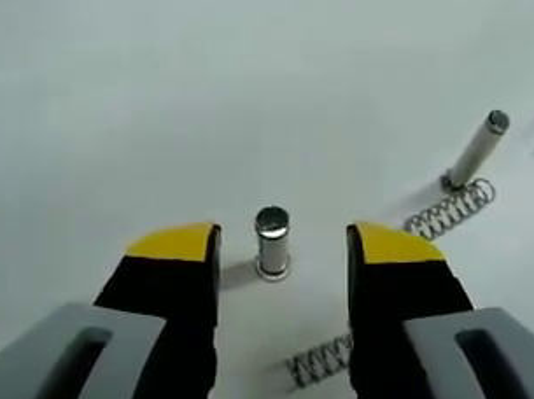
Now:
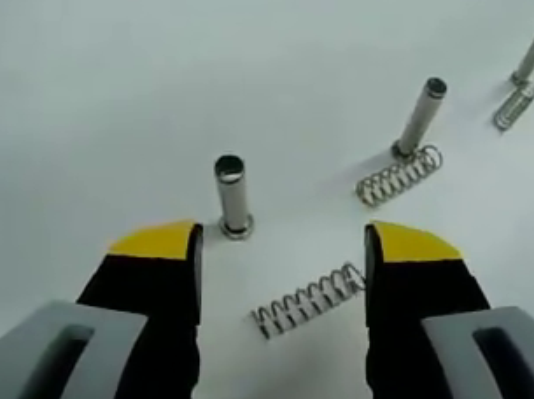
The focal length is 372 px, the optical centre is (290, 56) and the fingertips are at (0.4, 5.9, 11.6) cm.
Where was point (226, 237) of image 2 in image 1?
[262, 278]
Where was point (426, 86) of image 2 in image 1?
[487, 120]
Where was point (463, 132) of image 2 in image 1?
[514, 160]
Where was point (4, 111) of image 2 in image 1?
[21, 119]
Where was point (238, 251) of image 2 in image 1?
[274, 292]
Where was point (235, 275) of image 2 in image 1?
[270, 317]
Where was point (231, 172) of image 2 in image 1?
[275, 227]
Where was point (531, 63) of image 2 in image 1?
out of view
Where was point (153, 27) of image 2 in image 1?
[180, 33]
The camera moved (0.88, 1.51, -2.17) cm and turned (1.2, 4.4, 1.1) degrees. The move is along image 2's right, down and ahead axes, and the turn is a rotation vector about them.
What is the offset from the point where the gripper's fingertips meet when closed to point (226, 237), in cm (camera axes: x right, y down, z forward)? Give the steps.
Same point in image 1: (262, 278)
Lens distortion: too large to triangulate
Estimated depth ~ 16.6 cm
Right of the camera ~ -3.2 cm
Down from the camera ~ 8.9 cm
Offset = (right, down, depth) - fingertips = (-3.2, 8.9, 16.6) - (0.4, 5.9, 11.6) = (-3.6, 3.0, 5.0) cm
If I closed now, would that point be between the fingertips? no
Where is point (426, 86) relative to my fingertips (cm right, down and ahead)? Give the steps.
Same point in image 1: (487, 120)
Lens distortion: too large to triangulate
Estimated depth ~ 17.2 cm
Right of the camera ~ 6.6 cm
Down from the camera ~ 1.5 cm
Offset = (right, down, depth) - fingertips = (6.6, 1.5, 17.2) - (0.4, 5.9, 11.6) = (6.2, -4.4, 5.6) cm
If I closed now, would that point be between the fingertips? no
